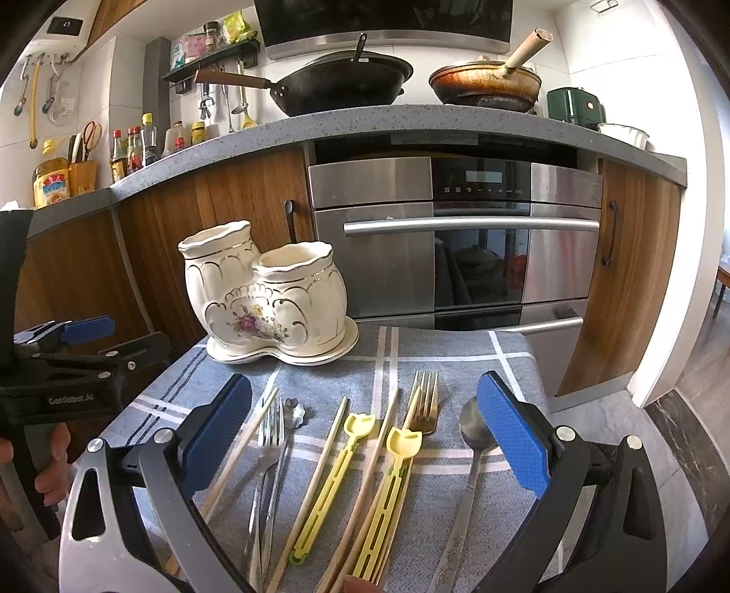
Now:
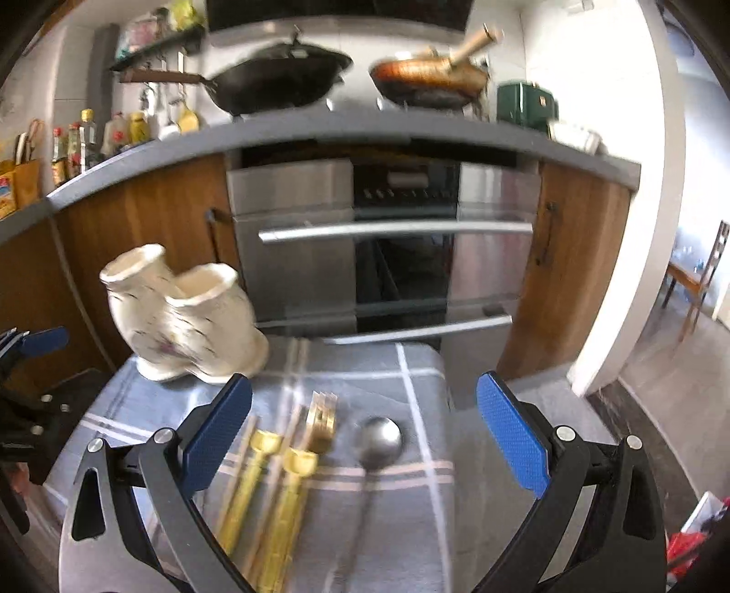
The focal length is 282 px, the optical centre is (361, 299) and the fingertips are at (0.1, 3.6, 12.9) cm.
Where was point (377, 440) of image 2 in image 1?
[482, 420]
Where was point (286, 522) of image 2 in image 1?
[386, 509]
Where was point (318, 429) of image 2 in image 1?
[422, 409]
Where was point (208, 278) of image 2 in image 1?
[298, 253]
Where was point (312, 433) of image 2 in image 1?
[415, 413]
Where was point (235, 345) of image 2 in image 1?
[328, 322]
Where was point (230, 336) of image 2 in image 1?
[324, 312]
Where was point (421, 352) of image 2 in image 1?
[513, 338]
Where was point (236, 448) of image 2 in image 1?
[320, 432]
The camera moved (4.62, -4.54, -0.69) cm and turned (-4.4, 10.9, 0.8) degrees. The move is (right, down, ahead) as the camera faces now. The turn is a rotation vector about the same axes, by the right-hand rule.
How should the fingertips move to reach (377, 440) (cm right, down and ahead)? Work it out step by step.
Same point in image 1: (482, 420)
Lens distortion: large, but it has little effect on this depth
Without the rotation = (482, 420) rotated by (4.4, -10.9, -0.8) degrees = (422, 388)
Shift in y = 388 - 440 = -52 px
Pixels from centre = 388 - 299 = 89 px
Depth = (focal length * move down - pixels from centre * move ahead) / shift = (282 * (-4.54) - 89 * (-0.69)) / (-52) = (-1280.28 - (-61.41)) / (-52) = -1218.87 / (-52) = 23.4 cm
Right of the camera ≈ 1.5 cm
Down from the camera ≈ 12.9 cm
From the fingertips = (right, down, depth) - fingertips = (1.5, 12.9, 23.4) - (0.1, 3.6, 12.9) = (1.4, 9.3, 10.5) cm
If I closed now, would that point be between the fingertips? no
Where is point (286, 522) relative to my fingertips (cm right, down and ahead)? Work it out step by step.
Same point in image 1: (386, 509)
Lens distortion: too large to triangulate
Depth ≈ 15.7 cm
Right of the camera ≈ -5.6 cm
Down from the camera ≈ 16.8 cm
From the fingertips = (right, down, depth) - fingertips = (-5.6, 16.8, 15.7) - (0.1, 3.6, 12.9) = (-5.7, 13.2, 2.8) cm
If I closed now, would that point be between the fingertips? no
